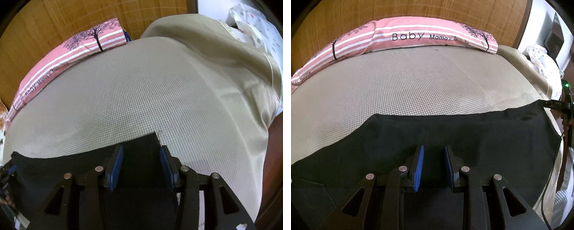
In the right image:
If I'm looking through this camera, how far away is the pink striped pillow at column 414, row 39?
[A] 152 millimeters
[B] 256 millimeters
B
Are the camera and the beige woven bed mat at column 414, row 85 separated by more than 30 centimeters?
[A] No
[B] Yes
A
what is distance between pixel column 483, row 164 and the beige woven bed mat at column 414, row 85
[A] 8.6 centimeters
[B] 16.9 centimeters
B
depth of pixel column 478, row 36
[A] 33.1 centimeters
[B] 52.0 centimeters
A
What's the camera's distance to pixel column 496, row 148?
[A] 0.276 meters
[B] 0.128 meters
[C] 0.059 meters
B
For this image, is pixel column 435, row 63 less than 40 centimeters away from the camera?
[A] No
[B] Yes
B
